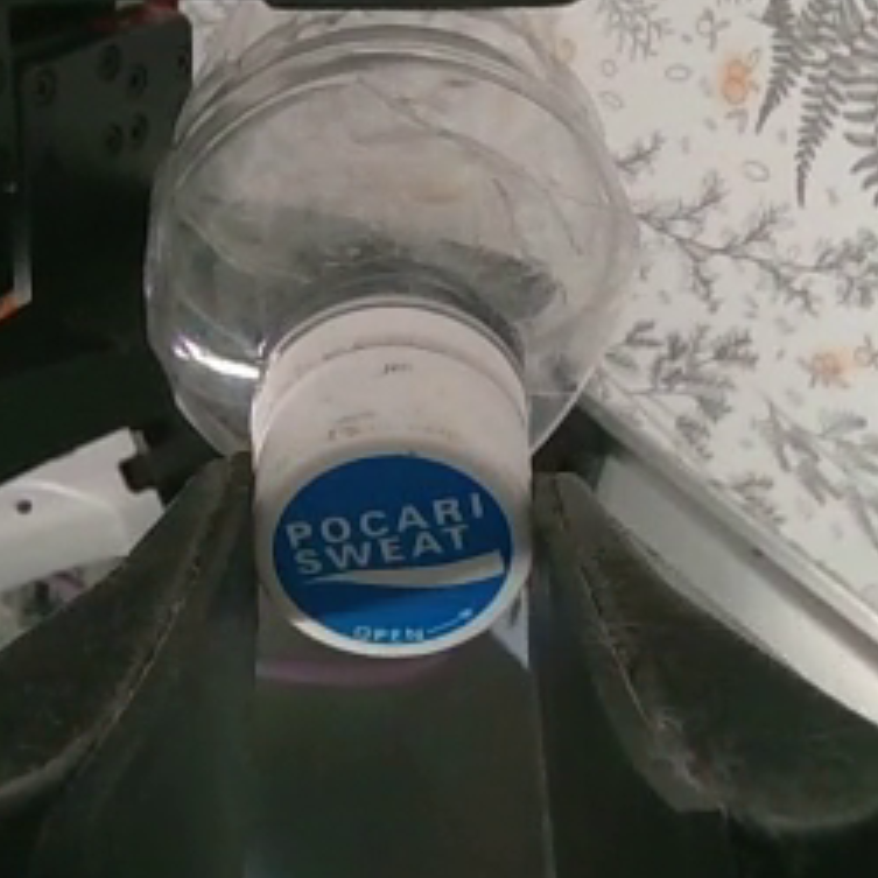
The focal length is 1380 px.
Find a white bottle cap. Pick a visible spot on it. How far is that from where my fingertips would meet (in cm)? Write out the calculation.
Where the fingertips would meet: at (400, 490), depth: about 14.9 cm
White bottle cap: at (390, 407), depth: about 14.1 cm
Ahead = object depth - fingertip depth = 14.1 - 14.9 = -0.8 cm
Right of the fingertips: about -0.1 cm
Down from the fingertips: about -0.9 cm
Straight-line distance = sqrt(ahead^2 + right^2 + down^2) = sqrt((-0.8)^2 + (-0.1)^2 + (-0.9)^2) = 1.2 cm
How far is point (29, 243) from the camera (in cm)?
23.7
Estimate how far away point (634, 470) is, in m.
0.51
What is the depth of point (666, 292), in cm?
48.2
